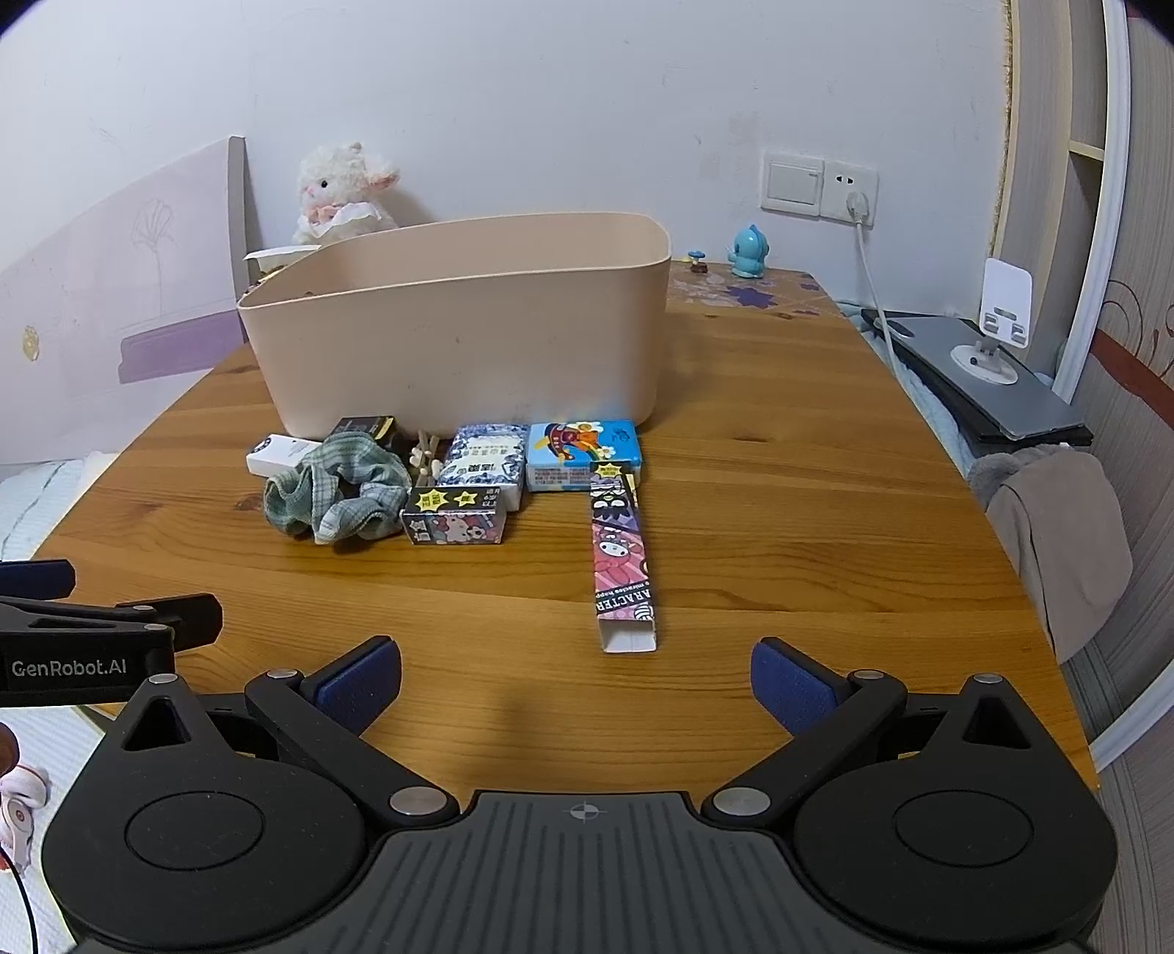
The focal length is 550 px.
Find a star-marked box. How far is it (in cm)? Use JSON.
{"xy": [438, 514], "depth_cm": 27.6}
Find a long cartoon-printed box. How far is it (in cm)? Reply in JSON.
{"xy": [625, 614], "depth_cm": 22.3}
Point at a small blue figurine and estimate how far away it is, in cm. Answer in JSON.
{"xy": [748, 256], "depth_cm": 63.7}
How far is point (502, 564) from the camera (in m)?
0.28
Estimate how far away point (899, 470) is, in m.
0.33
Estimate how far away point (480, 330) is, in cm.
29.7
